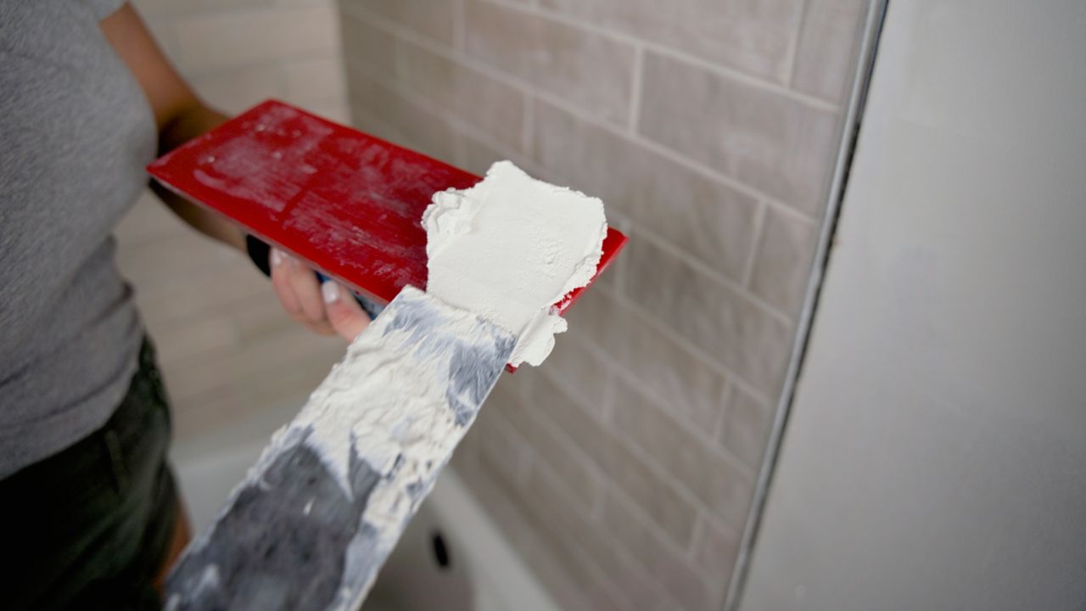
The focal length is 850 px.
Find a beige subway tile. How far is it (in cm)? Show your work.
Pixel: (648, 188)
Opposite edges: (535, 123), (751, 247)
Size in the image = sqrt((751 - 535)^2 + (247 - 123)^2) = 249 px
Real size ≈ 18.2 cm
Distance from the camera = focal length * real size / size in the image = 850 * 18.2 / 249 = 62.1 cm
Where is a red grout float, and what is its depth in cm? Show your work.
Pixel: (327, 194)
Opposite edges: (164, 155), (597, 273)
Size in the image = sqrt((597 - 164)^2 + (273 - 155)^2) = 449 px
Real size ≈ 26.2 cm
Distance from the camera = focal length * real size / size in the image = 850 * 26.2 / 449 = 49.6 cm
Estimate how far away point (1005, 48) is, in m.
0.407
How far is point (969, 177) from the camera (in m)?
0.434
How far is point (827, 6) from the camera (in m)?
0.469
